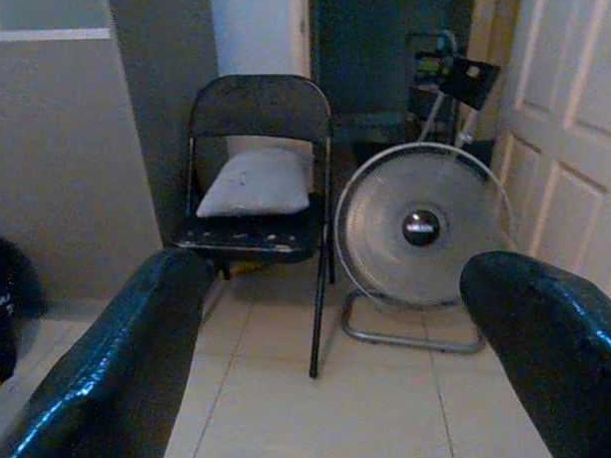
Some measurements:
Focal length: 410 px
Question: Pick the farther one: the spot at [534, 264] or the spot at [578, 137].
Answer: the spot at [578, 137]

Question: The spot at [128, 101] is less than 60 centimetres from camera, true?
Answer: no

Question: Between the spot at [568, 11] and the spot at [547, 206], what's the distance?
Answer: around 49 centimetres

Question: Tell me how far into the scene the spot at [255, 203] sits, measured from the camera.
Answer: around 97 centimetres

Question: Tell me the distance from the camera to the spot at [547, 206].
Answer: around 109 centimetres

